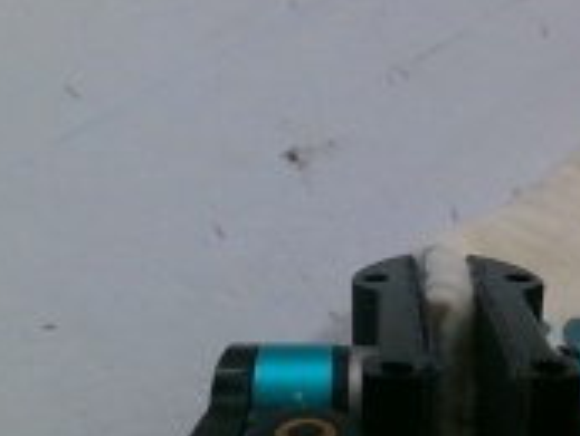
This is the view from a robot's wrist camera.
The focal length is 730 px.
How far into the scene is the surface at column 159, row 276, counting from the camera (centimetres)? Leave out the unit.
15.1
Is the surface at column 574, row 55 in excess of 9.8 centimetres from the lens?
yes
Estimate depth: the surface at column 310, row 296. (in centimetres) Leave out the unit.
14.8
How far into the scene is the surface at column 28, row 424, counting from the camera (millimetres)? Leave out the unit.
131
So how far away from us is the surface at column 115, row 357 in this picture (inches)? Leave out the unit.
5.5
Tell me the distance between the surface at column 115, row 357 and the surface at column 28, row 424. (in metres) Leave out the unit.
0.019
